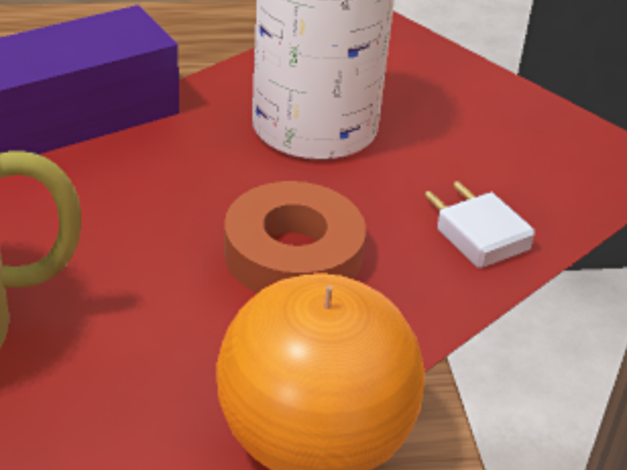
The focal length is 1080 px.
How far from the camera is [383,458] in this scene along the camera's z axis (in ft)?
1.392

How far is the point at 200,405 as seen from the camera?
18.61 inches

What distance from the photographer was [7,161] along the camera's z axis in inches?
17.42

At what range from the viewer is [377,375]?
15.97 inches

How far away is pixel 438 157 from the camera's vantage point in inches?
24.55
